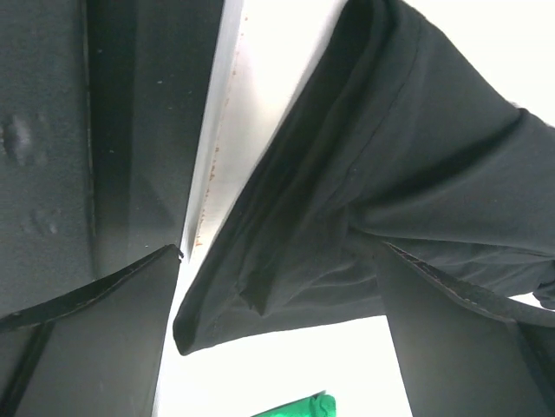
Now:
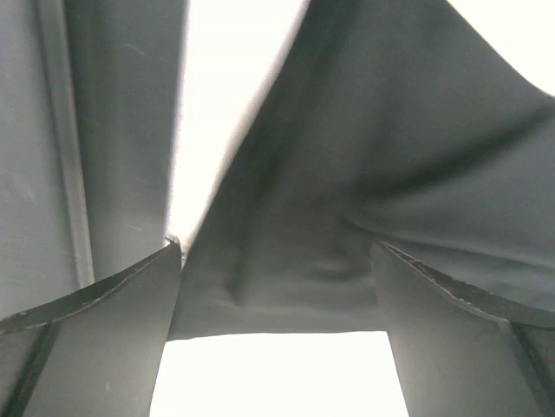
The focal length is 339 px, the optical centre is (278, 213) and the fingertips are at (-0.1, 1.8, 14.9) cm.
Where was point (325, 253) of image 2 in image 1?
[334, 256]
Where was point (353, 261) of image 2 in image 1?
[358, 261]
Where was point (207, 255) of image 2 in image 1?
[224, 267]
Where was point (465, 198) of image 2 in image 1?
[452, 199]
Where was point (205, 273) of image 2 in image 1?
[223, 284]
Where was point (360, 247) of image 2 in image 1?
[364, 247]
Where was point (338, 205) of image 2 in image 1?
[346, 215]
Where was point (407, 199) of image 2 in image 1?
[406, 205]
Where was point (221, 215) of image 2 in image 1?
[239, 232]
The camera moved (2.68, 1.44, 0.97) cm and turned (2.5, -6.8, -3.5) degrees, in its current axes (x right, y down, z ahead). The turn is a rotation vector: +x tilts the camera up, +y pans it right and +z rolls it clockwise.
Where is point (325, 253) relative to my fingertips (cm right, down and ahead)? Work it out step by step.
In image 1: (334, 256)
Lens distortion: small
Without the rotation = (334, 256) rotated by (-2.5, 6.8, 3.5) degrees = (374, 277)
Disparity in x = 374 - 325 = 49 px
Pixels from centre = 374 - 278 = 96 px
Depth = (focal length · move right - pixels from centre · move ahead) / disparity = (339 · 2.68 - 96 · 0.97) / 49 = (908.52 - 93.12) / 49 = 815.4 / 49 = 16.6 cm
Right of the camera = (x - centre x) · depth / focal length = (325 - 278) · 16.6 / 339 = 2.3 cm
Down from the camera = (y - centre y) · depth / focal length = (253 - 213) · 16.6 / 339 = 2.0 cm
From the fingertips = (right, down, depth) - fingertips = (2.3, 2.0, 16.6) - (-0.1, 1.8, 14.9) = (2.4, 0.2, 1.7) cm
Would closing now pinch that exact spot? maybe
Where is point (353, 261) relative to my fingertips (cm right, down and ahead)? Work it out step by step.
In image 1: (358, 261)
Lens distortion: small
Without the rotation = (358, 261) rotated by (-2.5, 6.8, 3.5) degrees = (399, 284)
Disparity in x = 399 - 353 = 46 px
Pixels from centre = 399 - 278 = 121 px
Depth = (focal length · move right - pixels from centre · move ahead) / disparity = (339 · 2.68 - 121 · 0.97) / 46 = (908.52 - 117.37) / 46 = 791.15 / 46 = 17.2 cm
Right of the camera = (x - centre x) · depth / focal length = (353 - 278) · 17.2 / 339 = 3.8 cm
Down from the camera = (y - centre y) · depth / focal length = (261 - 213) · 17.2 / 339 = 2.4 cm
From the fingertips = (right, down, depth) - fingertips = (3.8, 2.4, 17.2) - (-0.1, 1.8, 14.9) = (3.9, 0.6, 2.3) cm
Would closing now pinch that exact spot? no
